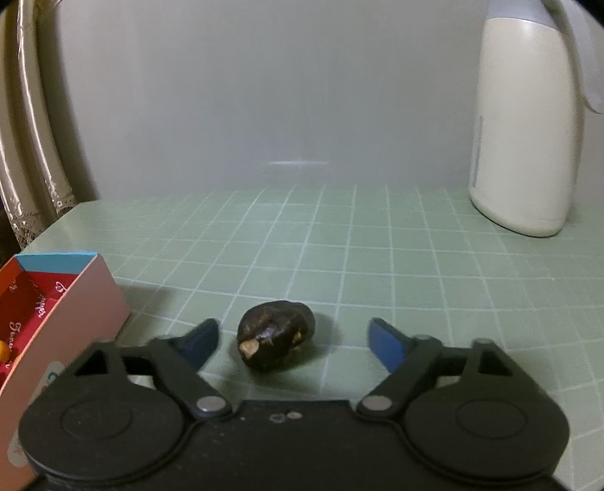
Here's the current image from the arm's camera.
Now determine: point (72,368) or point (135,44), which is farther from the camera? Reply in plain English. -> Point (135,44) lies farther out.
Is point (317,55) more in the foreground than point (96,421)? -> no
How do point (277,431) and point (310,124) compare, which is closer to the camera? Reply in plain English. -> It looks like point (277,431) is nearer.
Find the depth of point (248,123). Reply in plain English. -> Approximately 362 mm.
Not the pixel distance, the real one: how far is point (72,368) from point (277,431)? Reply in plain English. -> Approximately 66 mm.
